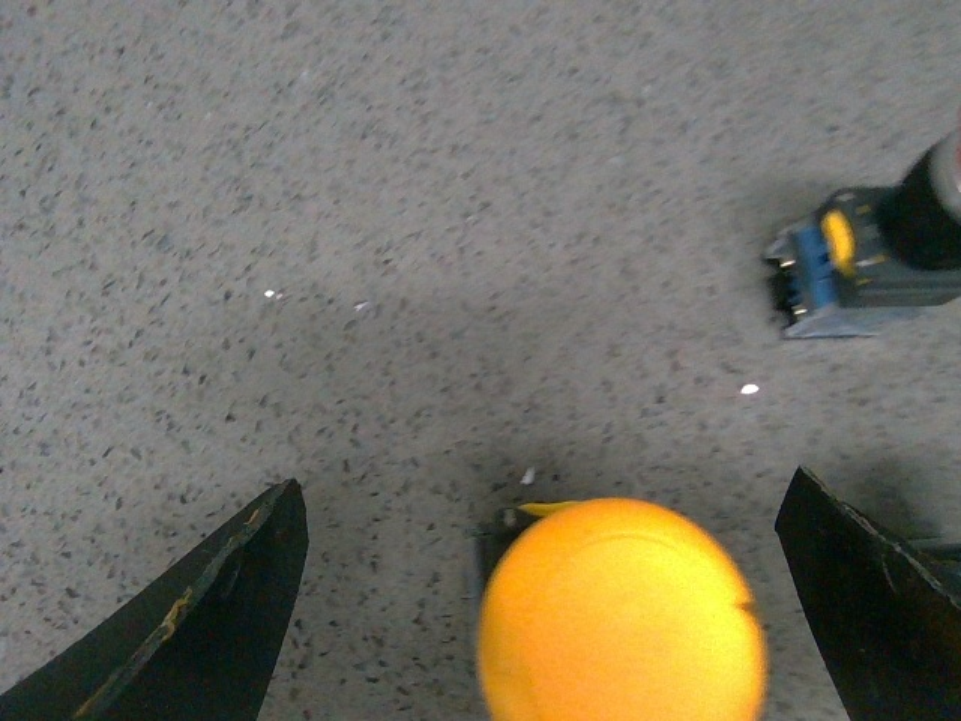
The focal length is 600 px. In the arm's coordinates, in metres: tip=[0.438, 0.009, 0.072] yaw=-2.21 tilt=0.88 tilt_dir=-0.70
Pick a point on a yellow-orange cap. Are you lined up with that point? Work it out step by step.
Yellow-orange cap: at (619, 616)
Where the gripper would land if lowered straight down: (499, 516)
Offset right in the image ≈ 0.006 m
Offset up in the image ≈ -0.022 m
Image right, in the arm's axes = (cos(yaw), sin(yaw)) = (cos(-2.21), sin(-2.21)) = (-0.597, -0.803)
Image up, in the arm's axes = (-sin(yaw), cos(yaw)) = (0.803, -0.597)
Move = offset right × image right + offset up × image up = 0.006 × (-0.597, -0.803) + (-0.022) × (0.803, -0.597) = (-0.021, 0.008) m
New position = tip + move = (0.438, 0.009) + (-0.021, 0.008) = (0.417, 0.017) m
Length of the move = √((-0.021)² + 0.008²) = 0.022 m
Lined up (within 0.02 m)? 0.022 ≥ 0.02, so no
